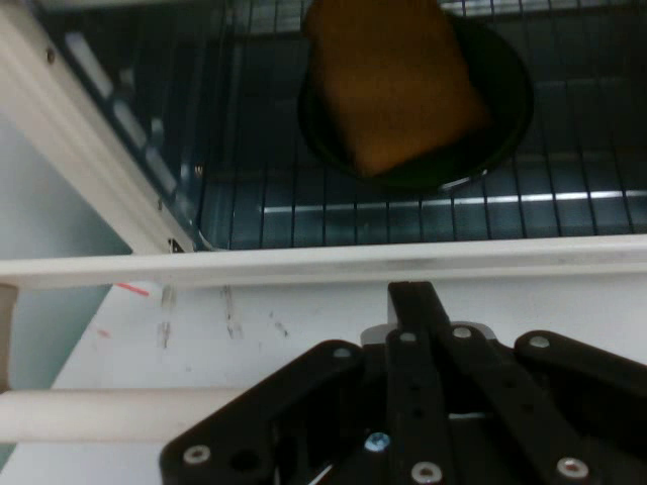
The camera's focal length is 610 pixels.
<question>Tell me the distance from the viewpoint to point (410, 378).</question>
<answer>approximately 0.123 m</answer>
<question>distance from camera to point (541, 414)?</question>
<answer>approximately 0.106 m</answer>
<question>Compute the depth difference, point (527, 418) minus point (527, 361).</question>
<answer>approximately -0.034 m</answer>
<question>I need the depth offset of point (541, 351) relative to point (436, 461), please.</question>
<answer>approximately 0.045 m</answer>
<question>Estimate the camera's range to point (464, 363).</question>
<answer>approximately 0.132 m</answer>
